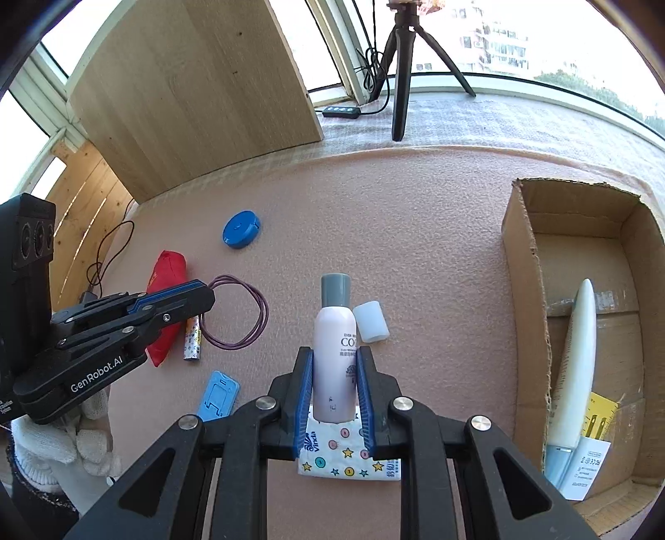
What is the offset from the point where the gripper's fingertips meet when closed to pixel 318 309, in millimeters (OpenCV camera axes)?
(-15, -19, 93)

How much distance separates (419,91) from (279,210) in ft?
1.050

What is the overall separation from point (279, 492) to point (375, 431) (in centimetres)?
16.9

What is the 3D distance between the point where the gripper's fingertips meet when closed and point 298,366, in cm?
3.1

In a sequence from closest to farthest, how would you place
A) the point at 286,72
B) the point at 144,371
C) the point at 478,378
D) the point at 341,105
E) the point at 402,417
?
the point at 402,417 → the point at 478,378 → the point at 286,72 → the point at 144,371 → the point at 341,105

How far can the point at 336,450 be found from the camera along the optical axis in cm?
14.4

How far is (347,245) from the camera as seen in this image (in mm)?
239

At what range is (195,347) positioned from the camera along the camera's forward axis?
0.242 meters

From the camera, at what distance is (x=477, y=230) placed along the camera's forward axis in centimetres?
20.0

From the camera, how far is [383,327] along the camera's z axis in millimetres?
187

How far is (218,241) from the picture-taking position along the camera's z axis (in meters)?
0.310

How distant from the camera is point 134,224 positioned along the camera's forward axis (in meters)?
0.481

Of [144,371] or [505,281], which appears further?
[144,371]

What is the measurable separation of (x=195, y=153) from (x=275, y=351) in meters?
0.398

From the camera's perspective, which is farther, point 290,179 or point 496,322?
point 290,179

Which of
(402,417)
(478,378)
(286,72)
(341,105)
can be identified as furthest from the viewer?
(341,105)

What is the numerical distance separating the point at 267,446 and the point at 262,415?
11 mm

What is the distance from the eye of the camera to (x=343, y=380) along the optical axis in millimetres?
109

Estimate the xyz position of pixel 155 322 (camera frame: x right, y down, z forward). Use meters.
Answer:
(-0.101, 0.019, 0.119)

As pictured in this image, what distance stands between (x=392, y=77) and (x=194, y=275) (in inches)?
18.01

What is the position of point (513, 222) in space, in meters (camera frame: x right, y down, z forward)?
(0.131, -0.048, 0.150)

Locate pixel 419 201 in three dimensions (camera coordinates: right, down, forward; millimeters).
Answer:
(84, -85, 232)

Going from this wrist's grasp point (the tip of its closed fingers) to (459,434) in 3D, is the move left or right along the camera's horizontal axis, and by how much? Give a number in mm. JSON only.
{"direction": "right", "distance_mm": 38}

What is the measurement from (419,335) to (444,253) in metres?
0.074

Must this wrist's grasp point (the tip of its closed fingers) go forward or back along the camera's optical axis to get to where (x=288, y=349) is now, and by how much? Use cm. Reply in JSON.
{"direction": "forward", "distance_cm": 8.7}

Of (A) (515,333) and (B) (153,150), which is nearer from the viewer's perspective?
(A) (515,333)

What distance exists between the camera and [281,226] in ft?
0.917
